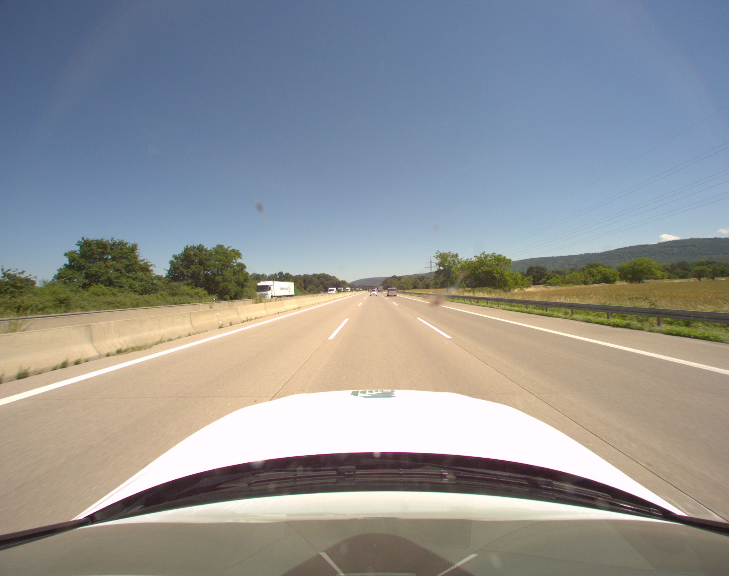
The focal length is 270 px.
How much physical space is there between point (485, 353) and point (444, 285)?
6882cm

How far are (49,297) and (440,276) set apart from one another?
7125 centimetres

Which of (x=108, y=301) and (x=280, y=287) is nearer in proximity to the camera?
(x=108, y=301)

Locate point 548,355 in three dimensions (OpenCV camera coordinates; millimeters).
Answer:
(3901, 1495, 5966)

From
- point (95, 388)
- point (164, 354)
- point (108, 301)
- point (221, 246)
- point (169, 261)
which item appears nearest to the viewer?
point (95, 388)

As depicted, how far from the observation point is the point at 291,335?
929cm

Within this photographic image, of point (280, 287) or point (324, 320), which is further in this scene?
point (280, 287)

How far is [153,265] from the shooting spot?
44.4m

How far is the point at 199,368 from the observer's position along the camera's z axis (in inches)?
217

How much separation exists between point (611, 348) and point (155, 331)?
12.6 meters

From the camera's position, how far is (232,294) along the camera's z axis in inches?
2306

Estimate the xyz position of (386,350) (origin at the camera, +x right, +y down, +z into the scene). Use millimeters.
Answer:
(418, 1598, 6938)

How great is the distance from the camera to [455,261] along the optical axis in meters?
73.7

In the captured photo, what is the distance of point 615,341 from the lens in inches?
295

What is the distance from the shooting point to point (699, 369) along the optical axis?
4.87 metres

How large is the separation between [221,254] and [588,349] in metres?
63.3

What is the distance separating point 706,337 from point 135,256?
57191mm

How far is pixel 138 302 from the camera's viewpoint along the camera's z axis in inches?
1441

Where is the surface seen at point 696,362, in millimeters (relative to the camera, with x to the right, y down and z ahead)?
(6377, 1465, 5315)

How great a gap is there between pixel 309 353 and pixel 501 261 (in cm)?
5384

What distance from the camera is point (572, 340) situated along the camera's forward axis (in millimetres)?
7697

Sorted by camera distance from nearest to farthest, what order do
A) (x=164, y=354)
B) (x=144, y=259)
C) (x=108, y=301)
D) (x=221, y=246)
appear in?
(x=164, y=354) → (x=108, y=301) → (x=144, y=259) → (x=221, y=246)

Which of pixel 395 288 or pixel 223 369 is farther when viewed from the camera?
pixel 395 288
